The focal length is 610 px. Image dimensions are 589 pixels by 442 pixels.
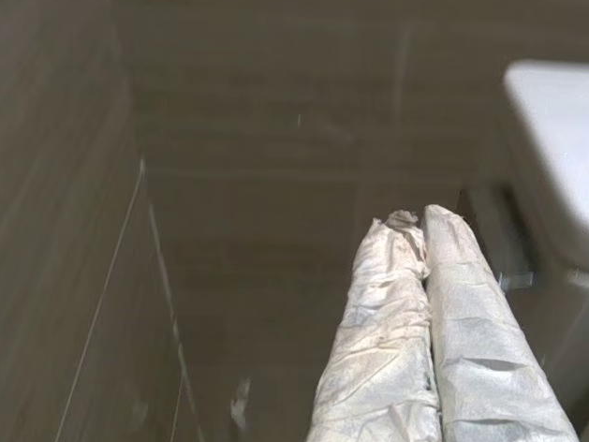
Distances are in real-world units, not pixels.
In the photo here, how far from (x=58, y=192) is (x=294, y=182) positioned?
0.243 metres

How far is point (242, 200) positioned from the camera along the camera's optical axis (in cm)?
59.6

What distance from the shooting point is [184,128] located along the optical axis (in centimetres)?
54.6

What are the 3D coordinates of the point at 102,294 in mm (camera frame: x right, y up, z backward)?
(-140, -55, -461)

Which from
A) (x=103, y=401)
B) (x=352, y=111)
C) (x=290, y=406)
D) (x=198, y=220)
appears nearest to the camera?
(x=103, y=401)

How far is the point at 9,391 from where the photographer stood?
1.036 feet

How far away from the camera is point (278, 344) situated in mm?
737

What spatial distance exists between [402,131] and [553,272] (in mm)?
263

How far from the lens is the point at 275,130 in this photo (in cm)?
54.3

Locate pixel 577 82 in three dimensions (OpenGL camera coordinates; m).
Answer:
(0.182, 0.089, -0.381)

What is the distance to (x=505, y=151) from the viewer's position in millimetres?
374

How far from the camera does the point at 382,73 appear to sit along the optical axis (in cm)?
50.4

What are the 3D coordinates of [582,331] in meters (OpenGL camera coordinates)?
(0.151, -0.057, -0.300)

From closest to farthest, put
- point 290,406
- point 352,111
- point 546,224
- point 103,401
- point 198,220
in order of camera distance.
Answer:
point 546,224
point 103,401
point 352,111
point 198,220
point 290,406

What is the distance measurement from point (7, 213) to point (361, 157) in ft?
1.050

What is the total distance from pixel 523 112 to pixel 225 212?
1.078ft

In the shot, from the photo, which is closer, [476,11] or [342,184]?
[476,11]

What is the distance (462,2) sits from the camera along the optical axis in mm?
463

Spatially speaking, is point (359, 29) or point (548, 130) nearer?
point (548, 130)

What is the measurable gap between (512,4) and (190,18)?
24.6 centimetres

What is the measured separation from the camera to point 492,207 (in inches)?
13.88

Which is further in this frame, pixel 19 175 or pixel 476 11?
pixel 476 11

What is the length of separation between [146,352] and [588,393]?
403 mm
